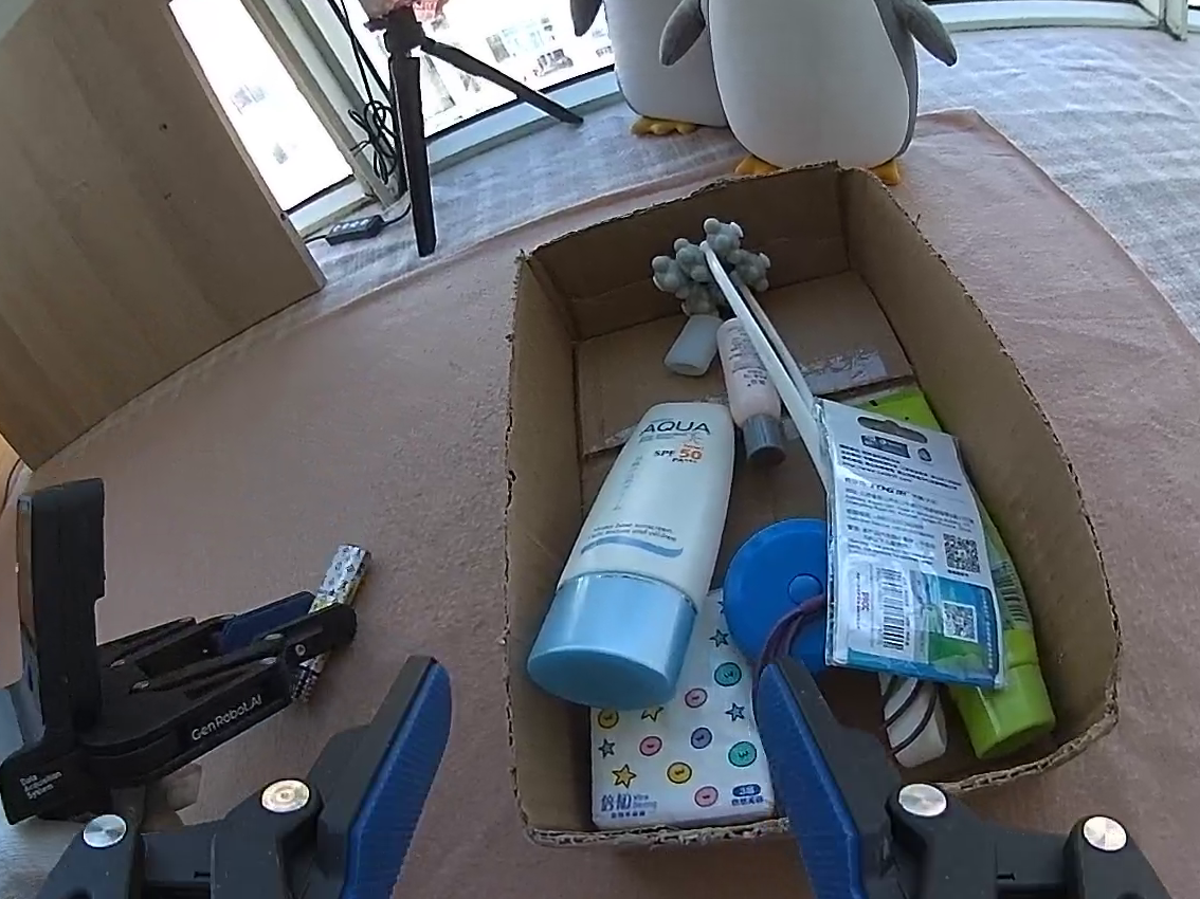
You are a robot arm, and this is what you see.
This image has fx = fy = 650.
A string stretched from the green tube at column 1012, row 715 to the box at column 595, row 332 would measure 0.263 meters.
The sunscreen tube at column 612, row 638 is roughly 0.044 meters across.
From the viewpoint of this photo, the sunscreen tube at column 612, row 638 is 0.170 meters away.
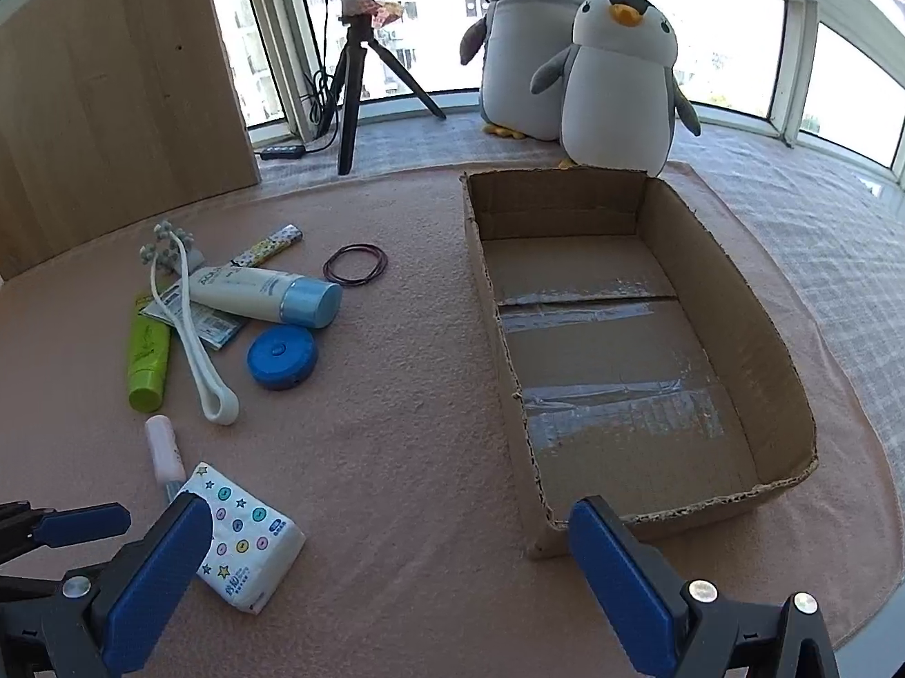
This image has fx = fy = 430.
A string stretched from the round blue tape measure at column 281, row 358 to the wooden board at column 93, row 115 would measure 0.464 meters.
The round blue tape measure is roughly 0.049 meters across.
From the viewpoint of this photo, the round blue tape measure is 0.282 meters away.
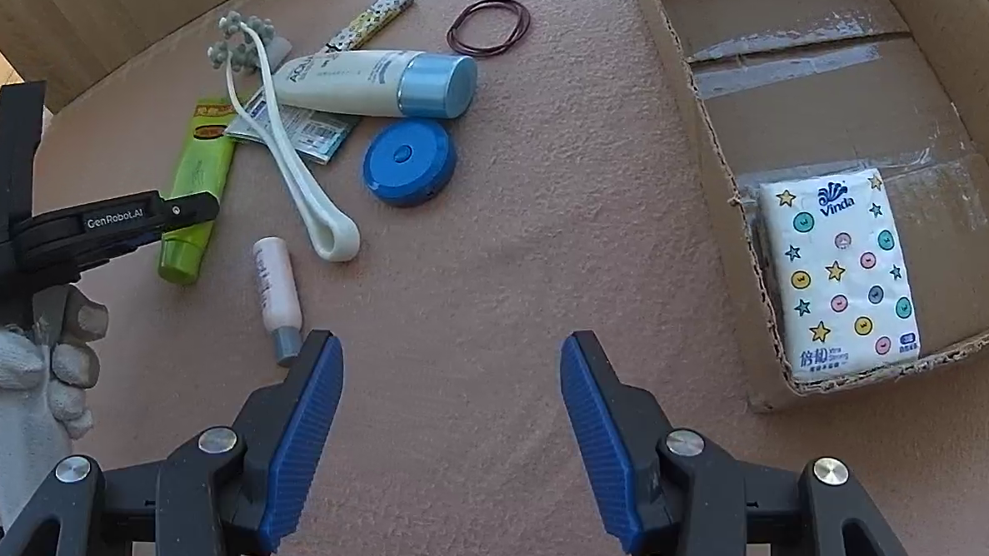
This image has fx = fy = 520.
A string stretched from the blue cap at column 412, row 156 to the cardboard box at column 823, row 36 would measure 0.235 meters.
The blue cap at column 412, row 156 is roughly 0.049 meters across.
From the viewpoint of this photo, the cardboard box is 0.210 meters away.
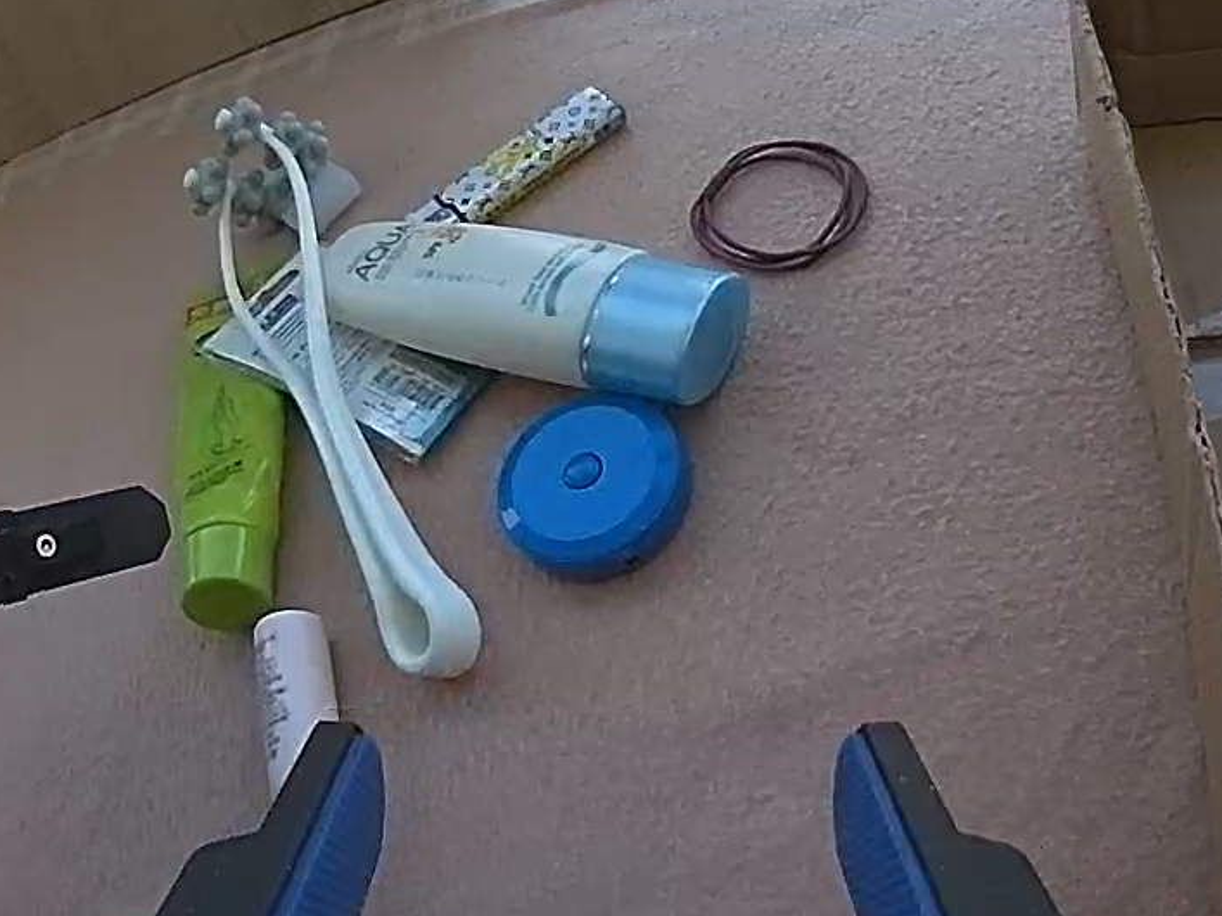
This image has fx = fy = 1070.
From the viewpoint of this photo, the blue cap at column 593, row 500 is 0.264 meters away.
